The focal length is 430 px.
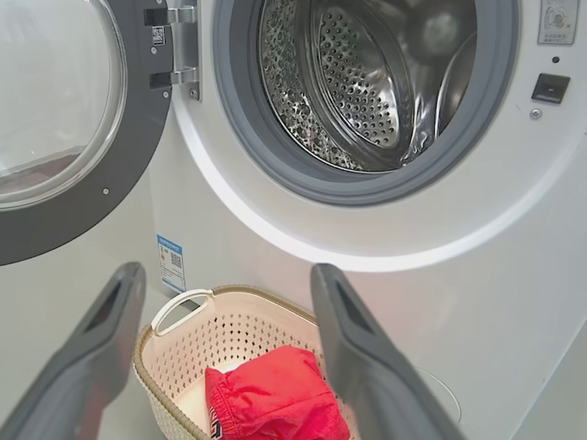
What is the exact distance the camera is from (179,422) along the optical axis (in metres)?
0.42

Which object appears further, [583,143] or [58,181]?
[58,181]

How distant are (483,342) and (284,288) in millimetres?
248

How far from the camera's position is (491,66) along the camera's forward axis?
15.95 inches

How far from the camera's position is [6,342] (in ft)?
2.09

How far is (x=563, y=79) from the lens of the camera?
38.5 centimetres

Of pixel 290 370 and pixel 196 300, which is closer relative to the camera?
pixel 290 370

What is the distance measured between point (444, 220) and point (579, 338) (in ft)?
1.84

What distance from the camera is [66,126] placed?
1.464 feet

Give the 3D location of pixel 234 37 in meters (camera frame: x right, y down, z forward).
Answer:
(-0.075, -0.226, 0.543)

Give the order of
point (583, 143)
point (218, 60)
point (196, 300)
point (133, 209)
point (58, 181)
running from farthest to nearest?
point (133, 209)
point (196, 300)
point (218, 60)
point (58, 181)
point (583, 143)

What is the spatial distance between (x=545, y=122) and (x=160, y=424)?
49.8 cm

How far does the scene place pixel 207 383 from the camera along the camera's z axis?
57.5 centimetres

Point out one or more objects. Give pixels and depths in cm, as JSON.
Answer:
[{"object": "bare steel drum", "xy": [366, 47], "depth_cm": 76.3}]

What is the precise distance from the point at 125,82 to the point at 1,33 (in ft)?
0.45

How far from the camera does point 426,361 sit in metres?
0.52

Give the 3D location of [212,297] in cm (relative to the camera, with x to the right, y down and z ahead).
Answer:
(-11.7, 11.2, 60.1)

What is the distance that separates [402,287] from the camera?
50.2cm
